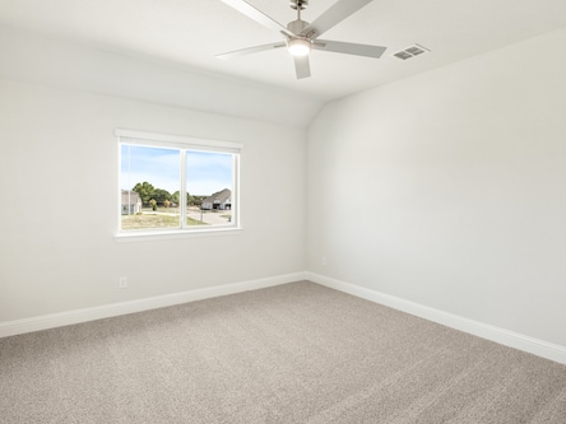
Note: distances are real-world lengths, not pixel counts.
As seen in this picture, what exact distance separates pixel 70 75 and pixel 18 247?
5.68 feet

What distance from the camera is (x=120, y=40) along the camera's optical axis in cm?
303

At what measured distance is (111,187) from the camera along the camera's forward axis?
3.87 meters

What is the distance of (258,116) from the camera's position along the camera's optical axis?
4.73 m

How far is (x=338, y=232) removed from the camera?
4837mm

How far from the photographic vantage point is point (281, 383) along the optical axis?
8.37 feet

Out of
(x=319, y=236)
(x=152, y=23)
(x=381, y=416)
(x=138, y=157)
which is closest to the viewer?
(x=381, y=416)

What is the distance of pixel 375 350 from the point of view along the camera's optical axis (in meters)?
3.02

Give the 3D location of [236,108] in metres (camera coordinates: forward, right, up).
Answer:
(4.49, -0.60, 1.37)

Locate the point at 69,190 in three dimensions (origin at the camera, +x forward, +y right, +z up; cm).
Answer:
(366, -217, 24)

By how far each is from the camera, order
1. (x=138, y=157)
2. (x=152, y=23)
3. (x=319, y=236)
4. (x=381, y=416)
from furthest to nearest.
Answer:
(x=319, y=236) > (x=138, y=157) > (x=152, y=23) > (x=381, y=416)

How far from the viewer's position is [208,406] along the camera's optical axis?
2.31m

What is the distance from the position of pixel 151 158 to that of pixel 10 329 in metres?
2.11

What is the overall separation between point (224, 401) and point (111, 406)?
705 millimetres

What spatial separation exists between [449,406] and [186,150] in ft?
12.3

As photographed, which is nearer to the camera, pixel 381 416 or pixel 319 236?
pixel 381 416

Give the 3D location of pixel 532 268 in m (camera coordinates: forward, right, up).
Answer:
(2.88, 2.17, -0.48)

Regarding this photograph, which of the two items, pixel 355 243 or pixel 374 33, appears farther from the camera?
pixel 355 243

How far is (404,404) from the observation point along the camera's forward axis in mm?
2252

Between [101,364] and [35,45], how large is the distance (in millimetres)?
2764

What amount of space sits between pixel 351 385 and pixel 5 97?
3936 mm

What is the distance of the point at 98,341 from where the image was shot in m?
3.29

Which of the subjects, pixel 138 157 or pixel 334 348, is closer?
pixel 334 348
